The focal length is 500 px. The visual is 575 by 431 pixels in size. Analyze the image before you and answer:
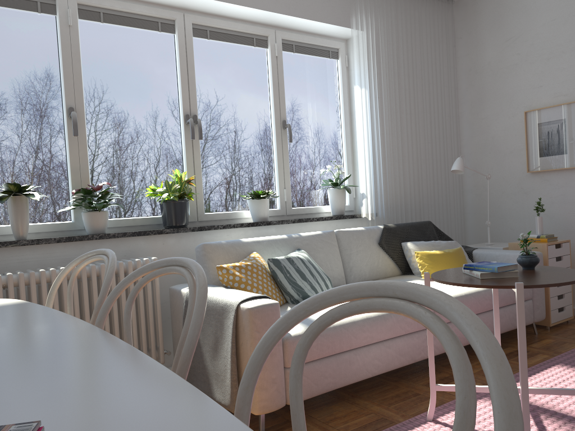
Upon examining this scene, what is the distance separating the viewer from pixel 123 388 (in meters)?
0.71

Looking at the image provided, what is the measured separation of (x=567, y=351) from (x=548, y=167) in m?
1.64

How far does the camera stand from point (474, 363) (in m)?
3.03

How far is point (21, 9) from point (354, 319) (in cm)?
259

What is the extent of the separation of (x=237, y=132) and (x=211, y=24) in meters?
0.78

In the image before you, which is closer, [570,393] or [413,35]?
[570,393]

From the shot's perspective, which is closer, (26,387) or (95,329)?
(26,387)

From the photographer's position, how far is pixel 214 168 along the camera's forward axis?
3.62 metres

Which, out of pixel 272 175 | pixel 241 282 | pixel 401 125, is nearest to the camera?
pixel 241 282

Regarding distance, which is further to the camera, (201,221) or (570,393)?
(201,221)

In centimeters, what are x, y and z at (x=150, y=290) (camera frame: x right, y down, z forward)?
(-78, 38, 285)

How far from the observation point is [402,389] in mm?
2689

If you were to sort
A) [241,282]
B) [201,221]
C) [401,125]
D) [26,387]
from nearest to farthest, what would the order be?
[26,387], [241,282], [201,221], [401,125]

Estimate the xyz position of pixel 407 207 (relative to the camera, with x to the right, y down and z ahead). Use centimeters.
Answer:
(105, -14, 432)

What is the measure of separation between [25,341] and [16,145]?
2.25m

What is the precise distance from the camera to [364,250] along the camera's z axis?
141 inches

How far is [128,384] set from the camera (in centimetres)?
72

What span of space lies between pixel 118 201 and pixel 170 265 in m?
2.27

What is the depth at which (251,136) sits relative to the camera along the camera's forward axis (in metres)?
3.80

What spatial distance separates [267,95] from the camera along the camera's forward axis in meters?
3.89

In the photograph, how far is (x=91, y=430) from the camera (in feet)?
1.87

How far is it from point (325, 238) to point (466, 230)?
6.73ft

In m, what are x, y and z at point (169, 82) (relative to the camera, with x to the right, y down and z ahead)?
(-0.81, -0.98, 3.43)
